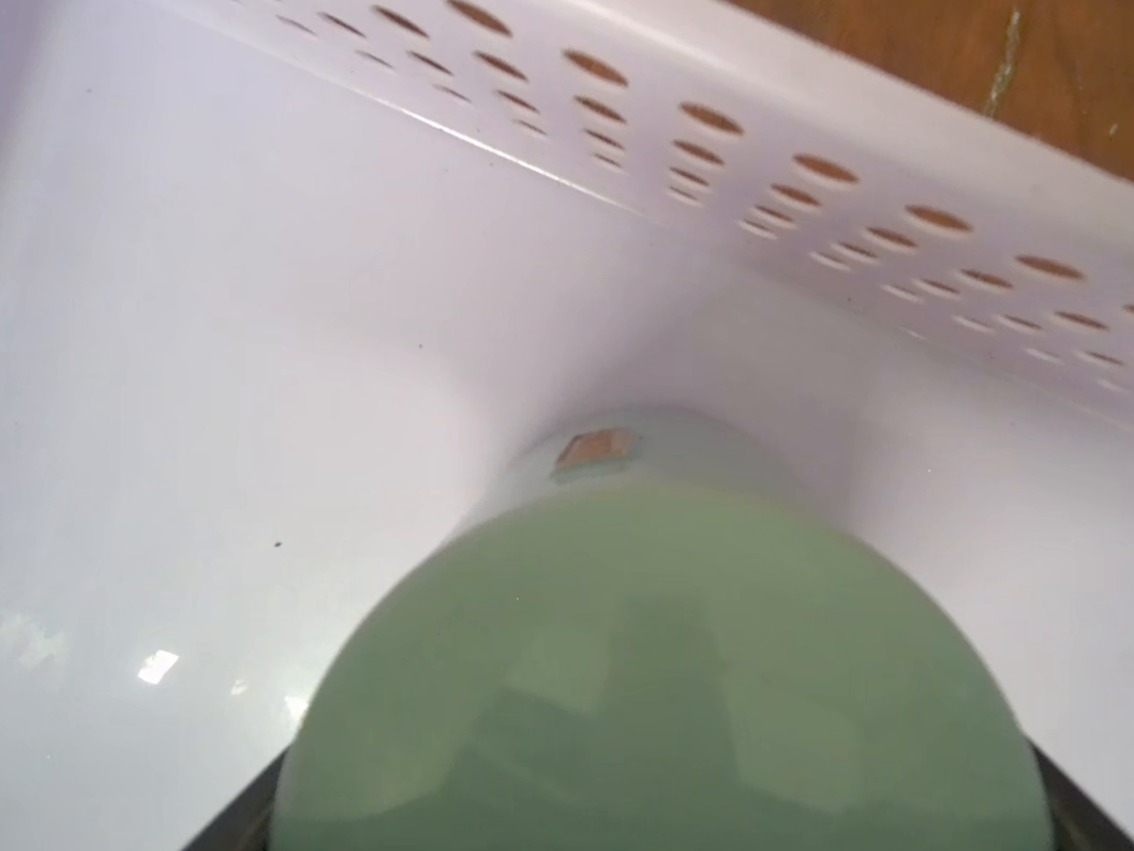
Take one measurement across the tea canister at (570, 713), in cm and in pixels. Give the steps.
Real size ≈ 6.7 cm
Opposite edges: (306, 713), (1013, 713)
Size in the image = 1013 − 306 = 707 px
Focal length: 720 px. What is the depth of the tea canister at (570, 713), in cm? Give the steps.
Depth = focal length × real size ÷ size in the image = 720 × 6.7 ÷ 707 = 6.8 cm
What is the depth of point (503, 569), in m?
0.068
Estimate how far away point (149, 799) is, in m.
0.158
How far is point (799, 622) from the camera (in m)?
0.067
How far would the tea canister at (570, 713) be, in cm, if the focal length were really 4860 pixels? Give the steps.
Depth = focal length × real size ÷ size in the image = 4860 × 6.7 ÷ 707 = 46.1 cm
